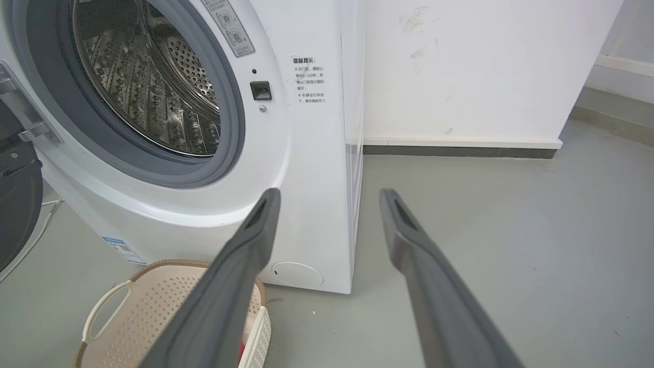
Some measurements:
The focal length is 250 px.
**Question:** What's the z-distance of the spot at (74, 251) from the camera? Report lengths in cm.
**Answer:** 75.1 cm

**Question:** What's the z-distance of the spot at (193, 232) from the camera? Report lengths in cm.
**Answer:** 49.2 cm

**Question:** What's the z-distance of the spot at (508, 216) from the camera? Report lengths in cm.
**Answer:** 71.0 cm

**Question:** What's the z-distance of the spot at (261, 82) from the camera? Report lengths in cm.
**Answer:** 28.8 cm

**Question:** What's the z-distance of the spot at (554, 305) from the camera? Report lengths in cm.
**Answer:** 51.4 cm

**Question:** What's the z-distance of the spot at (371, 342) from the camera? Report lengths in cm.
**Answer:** 50.4 cm

